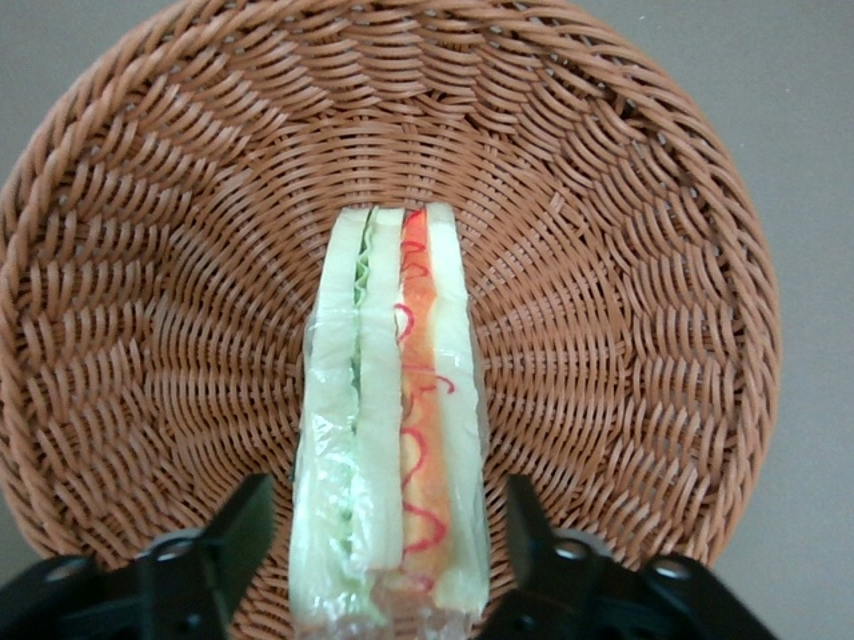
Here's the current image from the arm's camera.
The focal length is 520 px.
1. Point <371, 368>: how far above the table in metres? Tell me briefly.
It's 0.089 m up.
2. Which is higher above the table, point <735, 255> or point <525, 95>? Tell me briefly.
It's point <735, 255>.
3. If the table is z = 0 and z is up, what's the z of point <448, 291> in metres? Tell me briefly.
Its height is 0.063 m.
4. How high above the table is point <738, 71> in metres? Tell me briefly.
It's 0.000 m up.
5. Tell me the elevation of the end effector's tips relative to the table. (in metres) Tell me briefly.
I'd estimate 0.084 m.
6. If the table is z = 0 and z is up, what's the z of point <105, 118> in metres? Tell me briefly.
It's 0.056 m up.
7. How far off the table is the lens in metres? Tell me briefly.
It's 0.239 m up.
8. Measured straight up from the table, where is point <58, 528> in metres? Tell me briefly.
Its height is 0.056 m.
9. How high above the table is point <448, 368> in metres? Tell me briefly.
Its height is 0.084 m.
